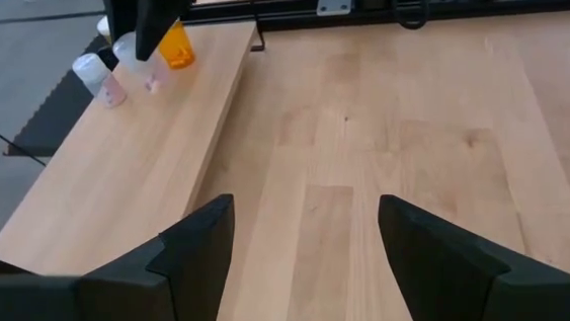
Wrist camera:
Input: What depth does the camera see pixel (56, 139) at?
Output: 176.9 cm.
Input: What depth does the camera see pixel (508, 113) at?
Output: 35.1 cm.
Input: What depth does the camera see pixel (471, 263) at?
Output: 6.4 cm.
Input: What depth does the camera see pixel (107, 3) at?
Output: 31.0 cm.
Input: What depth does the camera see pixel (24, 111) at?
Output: 203.2 cm.
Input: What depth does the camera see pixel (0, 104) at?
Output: 213.3 cm.
